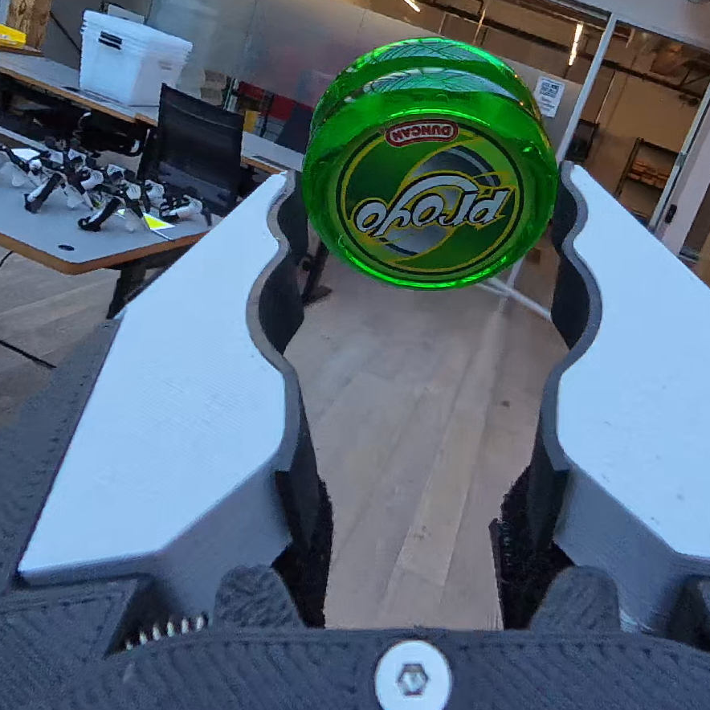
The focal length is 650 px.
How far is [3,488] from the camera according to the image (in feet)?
0.259

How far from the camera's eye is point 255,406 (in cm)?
8.3

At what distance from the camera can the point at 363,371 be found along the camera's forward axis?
326.7cm

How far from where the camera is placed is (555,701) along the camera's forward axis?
0.053 m

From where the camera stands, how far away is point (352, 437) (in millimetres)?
2715

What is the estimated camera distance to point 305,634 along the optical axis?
5.9 cm

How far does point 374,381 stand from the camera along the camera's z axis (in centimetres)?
319.6

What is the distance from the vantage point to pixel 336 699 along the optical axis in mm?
56
